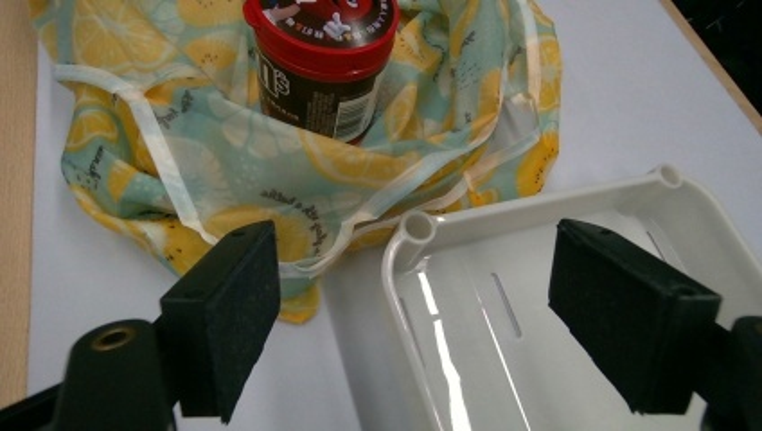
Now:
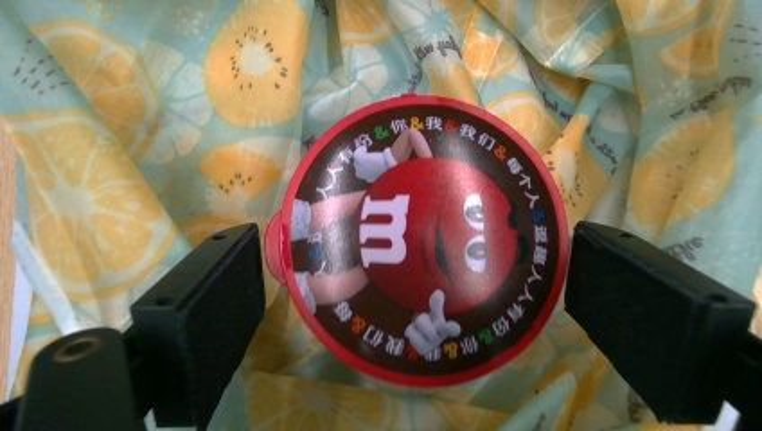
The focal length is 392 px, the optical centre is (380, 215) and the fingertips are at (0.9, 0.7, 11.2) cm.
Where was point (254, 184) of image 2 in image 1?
[219, 58]
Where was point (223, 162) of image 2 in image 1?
[196, 48]
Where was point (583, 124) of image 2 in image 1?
[418, 25]
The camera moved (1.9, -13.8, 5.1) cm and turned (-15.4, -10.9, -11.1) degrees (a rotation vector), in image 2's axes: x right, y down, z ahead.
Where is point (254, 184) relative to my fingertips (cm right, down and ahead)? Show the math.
Same point in image 1: (219, 58)
Lens distortion: small
Without the rotation = (219, 58) rotated by (15.4, 10.9, 11.1) degrees = (328, -95)
Shift in y = -95 - 184 = -279 px
Pixels from centre = -95 - 215 = -310 px
Depth = (focal length * move down - pixels from centre * move ahead) / shift = (392 * (-13.8) - (-310) * 5.1) / (-279) = (-5409.6 - (-1581)) / (-279) = -3828.6 / (-279) = 13.7 cm
Right of the camera = (x - centre x) * depth / focal length = (254 - 380) * 13.7 / 392 = -4.4 cm
Down from the camera = (y - centre y) * depth / focal length = (184 - 215) * 13.7 / 392 = -1.1 cm
From the fingertips = (right, down, depth) - fingertips = (-4.4, -1.1, 13.7) - (0.9, 0.7, 11.2) = (-5.3, -1.8, 2.5) cm
Would the fingertips close on that exact spot? no
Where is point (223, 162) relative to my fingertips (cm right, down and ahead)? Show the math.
Same point in image 1: (196, 48)
Lens distortion: small
Without the rotation = (196, 48) rotated by (15.4, 10.9, 11.1) degrees = (306, -110)
Shift in y = -110 - 162 = -272 px
Pixels from centre = -110 - 215 = -325 px
Depth = (focal length * move down - pixels from centre * move ahead) / shift = (392 * (-13.8) - (-325) * 5.1) / (-272) = (-5409.6 - (-1657.5)) / (-272) = -3752.1 / (-272) = 13.8 cm
Right of the camera = (x - centre x) * depth / focal length = (223 - 380) * 13.8 / 392 = -5.5 cm
Down from the camera = (y - centre y) * depth / focal length = (162 - 215) * 13.8 / 392 = -1.9 cm
From the fingertips = (right, down, depth) - fingertips = (-5.5, -1.9, 13.8) - (0.9, 0.7, 11.2) = (-6.4, -2.6, 2.6) cm
Would the fingertips close on that exact spot? no
